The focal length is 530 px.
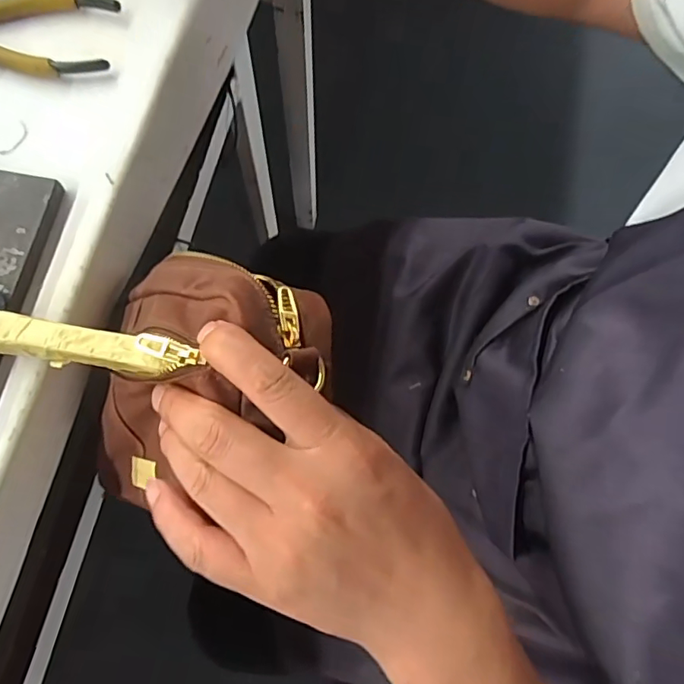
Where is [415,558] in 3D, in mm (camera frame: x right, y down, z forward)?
(29, 85, 217)

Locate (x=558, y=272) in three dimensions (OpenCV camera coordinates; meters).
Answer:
(0.192, -0.063, 0.472)

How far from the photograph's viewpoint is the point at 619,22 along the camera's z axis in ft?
1.13

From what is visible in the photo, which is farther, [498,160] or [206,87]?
[498,160]

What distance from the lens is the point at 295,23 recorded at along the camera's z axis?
0.59 metres

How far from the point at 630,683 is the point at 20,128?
435mm

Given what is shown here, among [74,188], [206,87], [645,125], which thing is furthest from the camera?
[645,125]

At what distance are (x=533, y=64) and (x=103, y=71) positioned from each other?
0.44 metres

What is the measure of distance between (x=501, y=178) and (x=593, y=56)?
7.02 inches

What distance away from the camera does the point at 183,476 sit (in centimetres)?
22.2

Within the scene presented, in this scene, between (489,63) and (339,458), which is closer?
(339,458)

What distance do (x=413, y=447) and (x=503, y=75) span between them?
40.6 centimetres

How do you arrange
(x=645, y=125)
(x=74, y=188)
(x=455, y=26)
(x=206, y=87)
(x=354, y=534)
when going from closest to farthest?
1. (x=354, y=534)
2. (x=74, y=188)
3. (x=206, y=87)
4. (x=455, y=26)
5. (x=645, y=125)

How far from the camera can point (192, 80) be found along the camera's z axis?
0.33 m

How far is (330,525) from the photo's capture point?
202 mm

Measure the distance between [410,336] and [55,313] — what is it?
0.31 meters

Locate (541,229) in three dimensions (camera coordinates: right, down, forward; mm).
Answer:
(196, -112, 519)

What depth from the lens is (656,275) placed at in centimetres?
27.2

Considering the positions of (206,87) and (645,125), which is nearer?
(206,87)

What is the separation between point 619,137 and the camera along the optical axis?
0.59 metres

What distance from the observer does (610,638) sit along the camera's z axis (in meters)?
0.28

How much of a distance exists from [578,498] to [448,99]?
474 mm

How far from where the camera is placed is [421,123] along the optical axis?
63.3 centimetres
